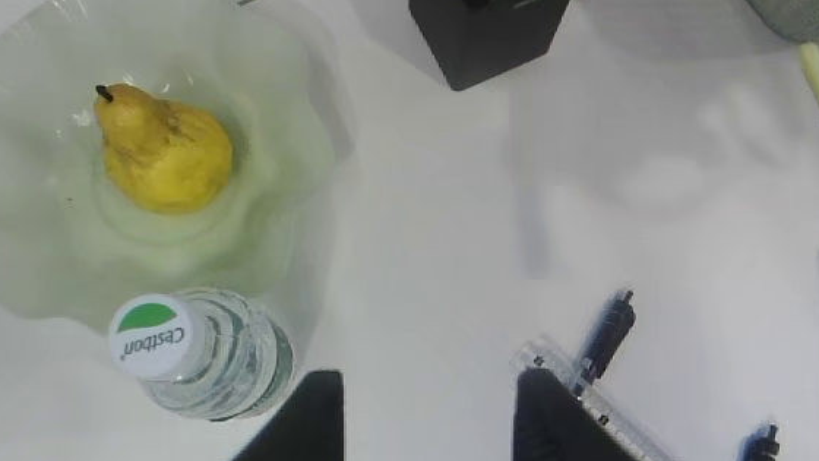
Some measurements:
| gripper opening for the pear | 2.8 inches |
